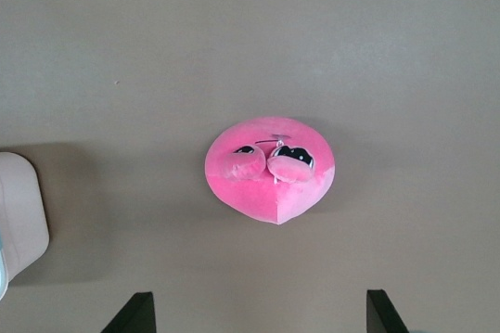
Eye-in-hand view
Operator: Tell me the width of the toy at pixel (269,166) in the real world.
Robot: 17.2 centimeters
Operator: Find the distance between the toy at pixel (269,166) and the camera.
Robot: 42.8 centimeters from the camera.
